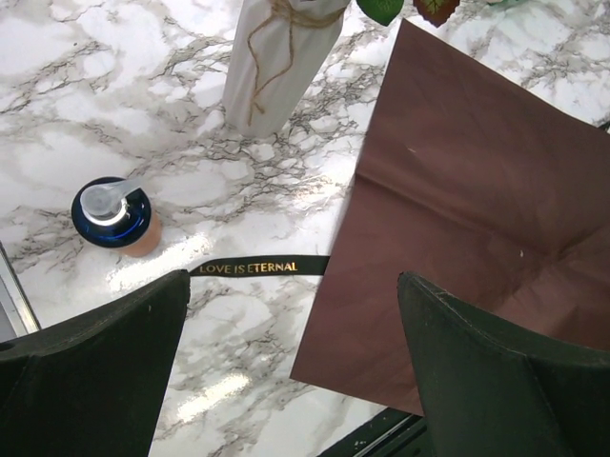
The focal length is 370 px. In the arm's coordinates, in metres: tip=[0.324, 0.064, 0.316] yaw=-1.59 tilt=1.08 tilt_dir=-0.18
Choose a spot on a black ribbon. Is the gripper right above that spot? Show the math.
Black ribbon: pixel (259, 266)
Spot straight below the gripper: (228, 293)
Error right in the picture ≈ 0.035 m
Error up in the picture ≈ 0.033 m
Picture right, in the arm's axes = (cos(yaw), sin(yaw)) = (cos(-1.59), sin(-1.59)) = (-0.019, -1.000)
Picture up, in the arm's axes = (-sin(yaw), cos(yaw)) = (1.000, -0.019)
Move = error right × picture right + error up × picture up = 0.035 × (-0.019, -1.000) + 0.033 × (1.000, -0.019) = (0.032, -0.036) m
Target = tip + move = (0.324, 0.064) + (0.032, -0.036) = (0.356, 0.028) m
Length of the move = √(0.032² + (-0.036)²) = 0.048 m
Lined up (within 0.02 m)? 0.048 ≥ 0.02, so no
